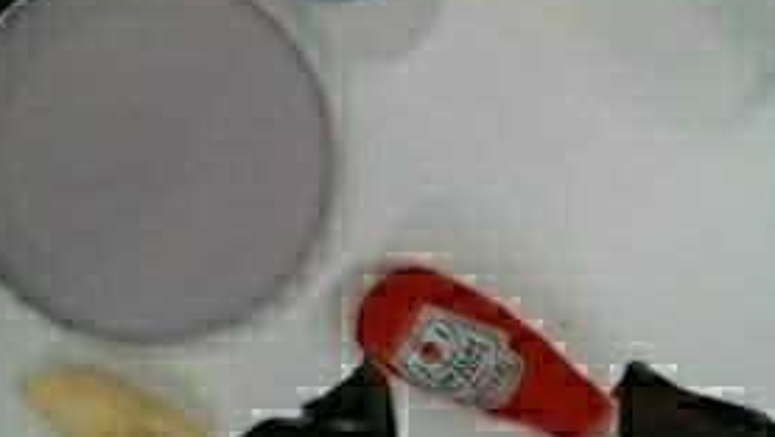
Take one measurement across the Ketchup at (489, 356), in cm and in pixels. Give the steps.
Physical size: about 6.6 cm
Edge pixels: (465, 406), (511, 314)
Apparent size = sqrt((511 - 465)^2 + (406 - 314)^2) = 103 px
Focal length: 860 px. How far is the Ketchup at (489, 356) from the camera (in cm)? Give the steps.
Distance = focal length * physical size / apparent size = 860 * 6.6 / 103 = 55.1 cm
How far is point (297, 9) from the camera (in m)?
0.578
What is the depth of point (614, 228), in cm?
58.8
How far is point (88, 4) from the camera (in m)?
0.561
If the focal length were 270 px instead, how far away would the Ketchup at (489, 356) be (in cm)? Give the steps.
Distance = focal length * physical size / apparent size = 270 * 6.6 / 103 = 17.3 cm
